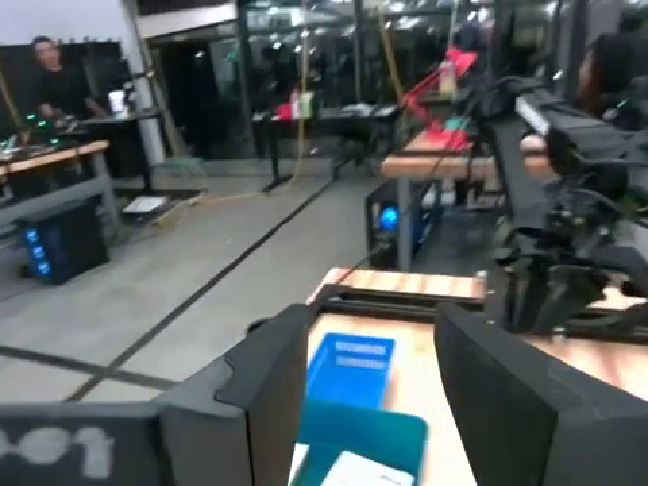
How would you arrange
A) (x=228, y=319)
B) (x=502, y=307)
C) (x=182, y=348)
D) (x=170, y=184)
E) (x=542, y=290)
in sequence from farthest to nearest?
(x=170, y=184)
(x=228, y=319)
(x=182, y=348)
(x=502, y=307)
(x=542, y=290)

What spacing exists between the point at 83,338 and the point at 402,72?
3567 millimetres

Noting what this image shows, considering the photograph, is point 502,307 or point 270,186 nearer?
point 502,307

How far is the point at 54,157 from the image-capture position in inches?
125.08

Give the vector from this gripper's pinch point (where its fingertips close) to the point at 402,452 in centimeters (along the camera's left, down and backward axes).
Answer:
(-8.0, 22.7, -40.0)

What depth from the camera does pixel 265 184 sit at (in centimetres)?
525.5

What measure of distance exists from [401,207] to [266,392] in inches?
88.41

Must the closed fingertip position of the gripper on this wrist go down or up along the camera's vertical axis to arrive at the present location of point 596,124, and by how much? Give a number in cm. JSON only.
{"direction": "up", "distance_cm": 16.8}

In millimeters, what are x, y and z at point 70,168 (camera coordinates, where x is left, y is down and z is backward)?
(1988, -589, -3466)

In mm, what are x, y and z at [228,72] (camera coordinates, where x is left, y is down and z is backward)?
(1071, -1925, -4959)

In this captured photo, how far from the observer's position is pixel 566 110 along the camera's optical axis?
1.976ft

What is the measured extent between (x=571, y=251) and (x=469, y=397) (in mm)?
478

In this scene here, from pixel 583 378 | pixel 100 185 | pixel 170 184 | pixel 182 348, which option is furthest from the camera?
pixel 170 184

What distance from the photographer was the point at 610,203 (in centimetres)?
46.7

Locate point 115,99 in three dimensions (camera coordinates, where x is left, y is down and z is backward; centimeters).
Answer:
(183.5, -126.6, -388.2)

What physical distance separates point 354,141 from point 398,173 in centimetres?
313.5

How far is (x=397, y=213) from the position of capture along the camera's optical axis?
261.2 cm

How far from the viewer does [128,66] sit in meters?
4.20

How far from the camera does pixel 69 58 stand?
3831 mm

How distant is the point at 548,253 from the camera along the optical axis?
508 millimetres

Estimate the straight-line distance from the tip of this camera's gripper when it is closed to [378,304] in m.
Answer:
0.75

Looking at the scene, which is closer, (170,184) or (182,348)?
(182,348)

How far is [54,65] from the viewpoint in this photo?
12.248ft

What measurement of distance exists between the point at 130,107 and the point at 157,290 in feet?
6.78

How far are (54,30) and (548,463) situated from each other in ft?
16.32

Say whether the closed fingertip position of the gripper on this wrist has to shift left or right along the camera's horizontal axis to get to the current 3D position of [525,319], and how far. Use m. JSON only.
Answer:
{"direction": "right", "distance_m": 0.233}

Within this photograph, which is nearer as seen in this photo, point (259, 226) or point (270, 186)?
point (259, 226)
